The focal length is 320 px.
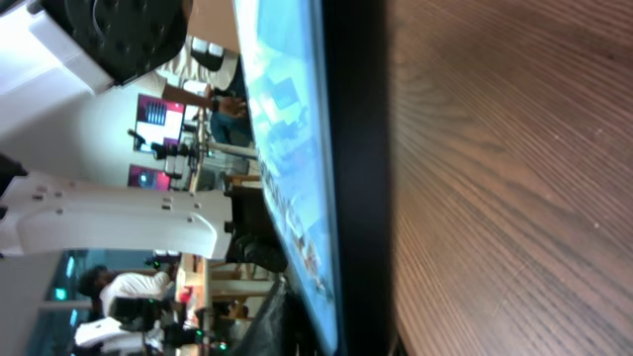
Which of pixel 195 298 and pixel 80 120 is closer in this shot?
pixel 195 298

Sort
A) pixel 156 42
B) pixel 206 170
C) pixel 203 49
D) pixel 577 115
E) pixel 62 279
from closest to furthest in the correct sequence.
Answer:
pixel 156 42, pixel 577 115, pixel 203 49, pixel 206 170, pixel 62 279

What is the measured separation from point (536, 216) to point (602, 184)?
4.4 cm

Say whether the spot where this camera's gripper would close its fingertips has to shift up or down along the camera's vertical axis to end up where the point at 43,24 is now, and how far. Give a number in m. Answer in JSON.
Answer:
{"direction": "up", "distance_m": 0.116}

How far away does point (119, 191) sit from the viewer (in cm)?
31.1

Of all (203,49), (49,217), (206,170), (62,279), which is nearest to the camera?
(49,217)

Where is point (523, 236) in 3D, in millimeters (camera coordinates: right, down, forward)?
(155, 45, 235)

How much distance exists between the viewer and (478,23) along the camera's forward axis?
305mm

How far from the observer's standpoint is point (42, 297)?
3501 mm

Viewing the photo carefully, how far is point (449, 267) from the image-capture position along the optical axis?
0.943 feet

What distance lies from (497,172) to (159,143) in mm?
2438

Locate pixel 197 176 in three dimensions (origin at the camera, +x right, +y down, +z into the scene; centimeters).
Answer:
(-84.0, 0.1, 232.2)

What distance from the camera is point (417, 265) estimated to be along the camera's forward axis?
321 mm

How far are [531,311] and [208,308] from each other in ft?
4.47

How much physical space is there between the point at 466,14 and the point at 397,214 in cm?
21.8

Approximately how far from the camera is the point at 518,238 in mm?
238

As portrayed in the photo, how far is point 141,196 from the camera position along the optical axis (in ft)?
1.04

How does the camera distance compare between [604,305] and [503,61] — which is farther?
[503,61]

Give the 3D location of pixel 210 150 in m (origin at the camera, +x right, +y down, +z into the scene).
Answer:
(-0.811, -0.201, 2.522)

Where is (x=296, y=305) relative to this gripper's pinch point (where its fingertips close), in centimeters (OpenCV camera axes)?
(-0.4, -0.3, -1.6)

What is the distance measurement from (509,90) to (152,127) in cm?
248.9

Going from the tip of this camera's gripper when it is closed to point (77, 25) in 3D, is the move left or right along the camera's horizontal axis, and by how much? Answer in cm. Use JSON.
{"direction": "left", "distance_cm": 12.7}

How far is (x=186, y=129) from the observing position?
244.3cm

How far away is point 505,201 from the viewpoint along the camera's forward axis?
252 millimetres

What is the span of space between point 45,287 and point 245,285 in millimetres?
3097

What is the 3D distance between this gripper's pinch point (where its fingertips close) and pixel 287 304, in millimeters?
20

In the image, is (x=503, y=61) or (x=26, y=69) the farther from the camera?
(x=503, y=61)
